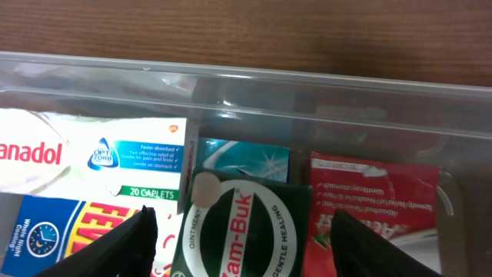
What is the depth value of the green ointment box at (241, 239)?
=> about 11.7 centimeters
Which way and how far, horizontally and vertically, to line the fingers up with the green ointment box?
=> left by 0.1 centimeters / down by 2.1 centimeters
What is the fingertip distance to the container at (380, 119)?
=> about 7.9 centimeters
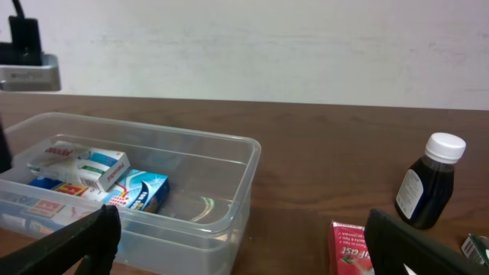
What is the depth value of the container at (180, 241)?
=> about 19.1 centimeters
Which way and how far, horizontally and vertically, to line the fingers up with the red box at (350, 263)?
=> right by 9.7 centimeters / down by 12.4 centimeters
What is the fingertip distance to the white cap?
=> about 25.3 centimeters
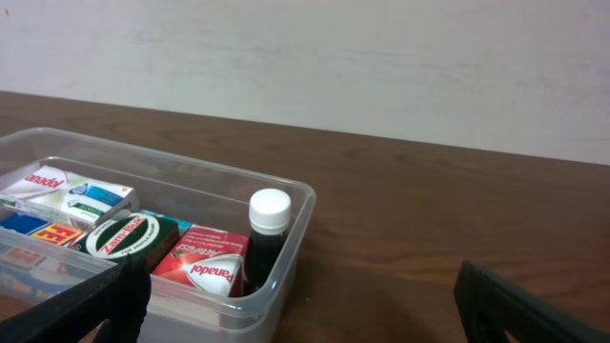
What is the depth value of the container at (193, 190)?
=> about 30.9 centimeters
What is the fingertip distance to the white cap at (270, 200)?
=> about 12.4 centimeters
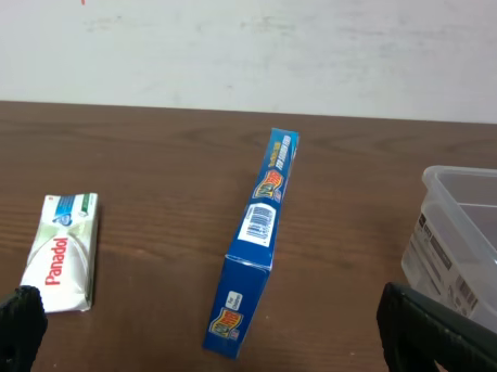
What is the depth value of the container at (474, 264)?
=> about 22.2 centimeters
